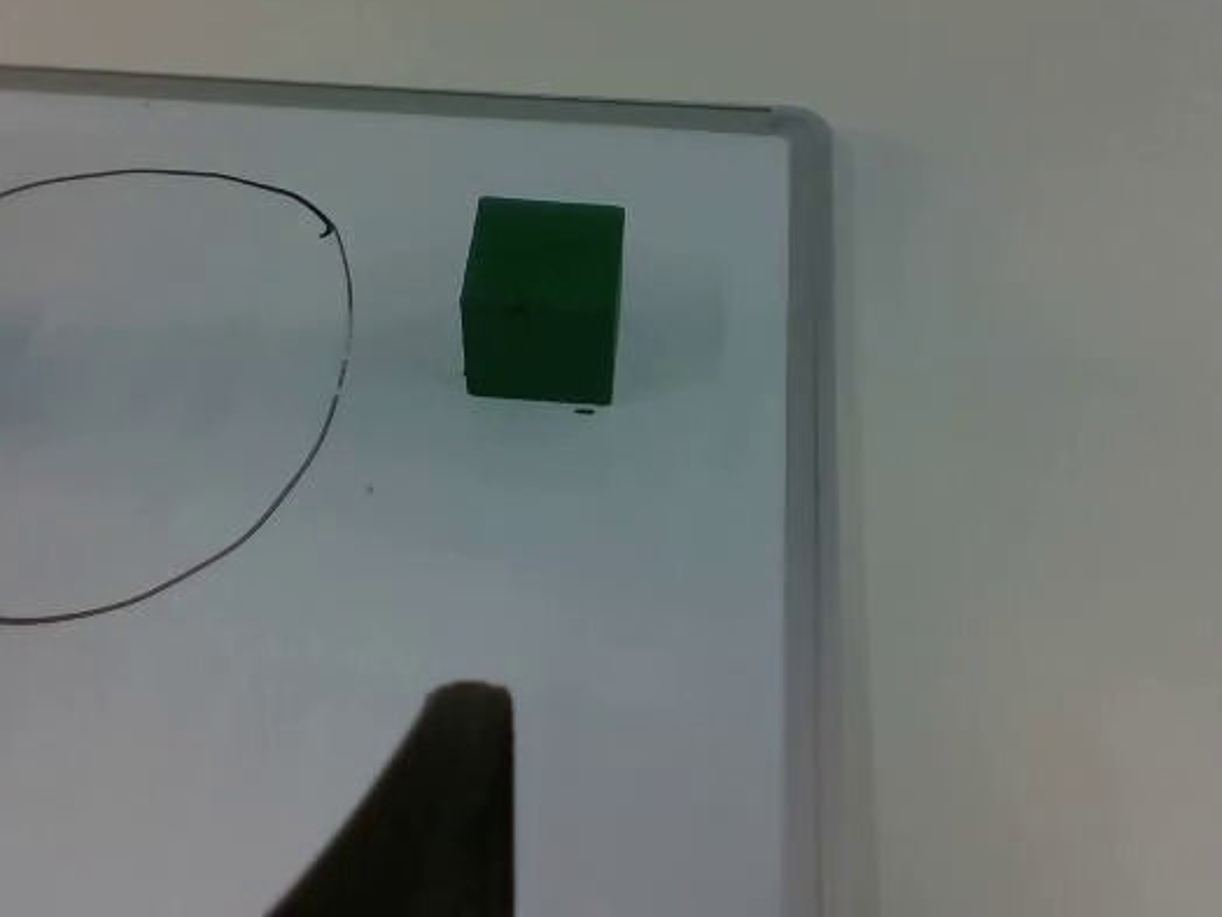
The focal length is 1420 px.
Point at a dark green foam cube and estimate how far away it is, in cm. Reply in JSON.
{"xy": [539, 304], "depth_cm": 45.3}
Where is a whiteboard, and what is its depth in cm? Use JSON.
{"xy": [162, 754], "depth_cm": 40.5}
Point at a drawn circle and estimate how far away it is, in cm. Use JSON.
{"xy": [285, 262], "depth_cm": 53.7}
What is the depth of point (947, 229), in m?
0.55
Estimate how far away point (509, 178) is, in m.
0.57
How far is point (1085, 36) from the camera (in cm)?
63.3
